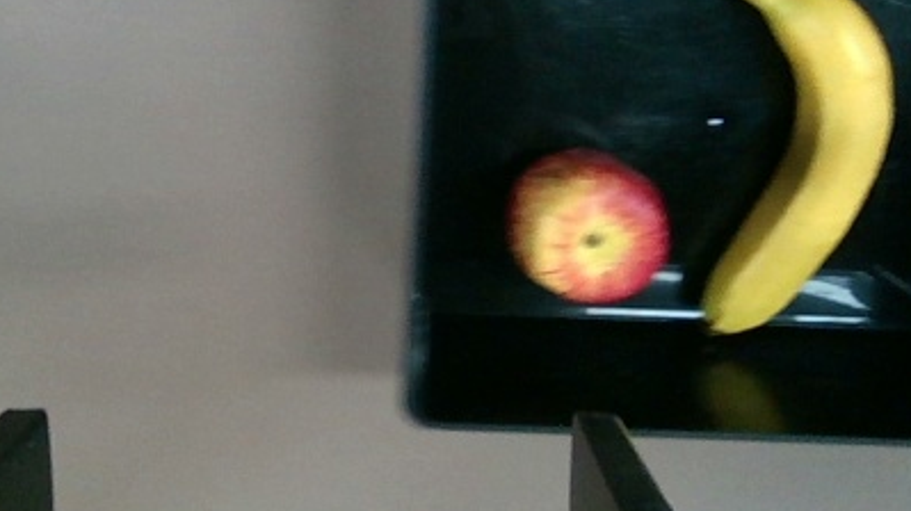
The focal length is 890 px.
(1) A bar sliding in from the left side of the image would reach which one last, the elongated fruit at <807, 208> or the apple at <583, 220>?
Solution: The elongated fruit
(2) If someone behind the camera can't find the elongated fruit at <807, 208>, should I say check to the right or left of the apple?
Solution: Right
